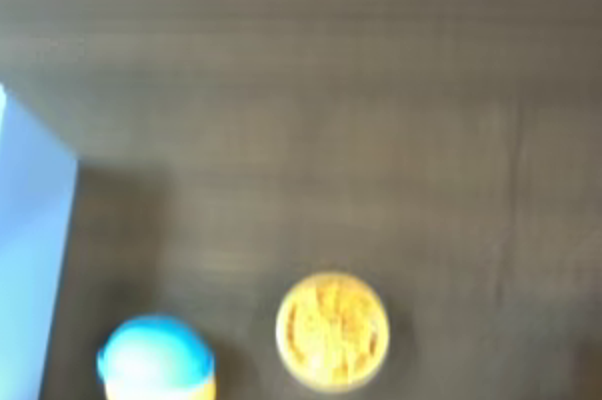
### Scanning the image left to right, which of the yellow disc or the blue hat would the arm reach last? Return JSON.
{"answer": "the yellow disc"}

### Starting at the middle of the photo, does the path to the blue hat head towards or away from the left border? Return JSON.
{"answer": "towards"}

